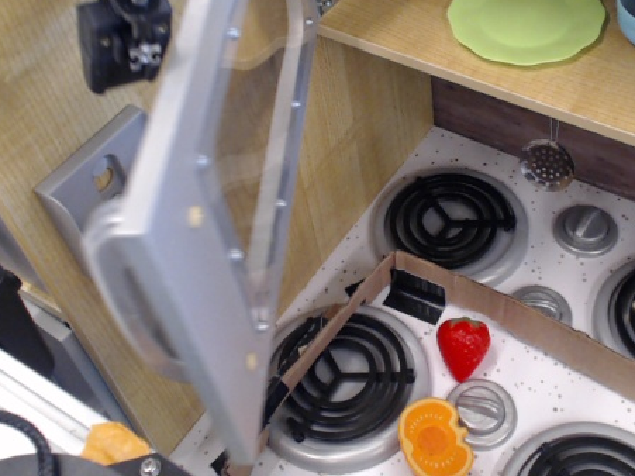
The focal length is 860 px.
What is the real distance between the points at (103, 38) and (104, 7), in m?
0.010
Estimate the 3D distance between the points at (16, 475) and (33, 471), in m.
0.005
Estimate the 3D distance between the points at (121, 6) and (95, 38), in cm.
2.3
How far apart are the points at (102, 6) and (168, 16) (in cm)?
2.2
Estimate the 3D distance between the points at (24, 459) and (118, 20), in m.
0.143
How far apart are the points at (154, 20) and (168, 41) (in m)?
0.015
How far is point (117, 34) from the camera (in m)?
0.289
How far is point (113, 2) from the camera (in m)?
0.273
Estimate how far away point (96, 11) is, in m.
0.284
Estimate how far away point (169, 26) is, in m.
0.300
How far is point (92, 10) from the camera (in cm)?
28.4
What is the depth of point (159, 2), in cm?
29.3
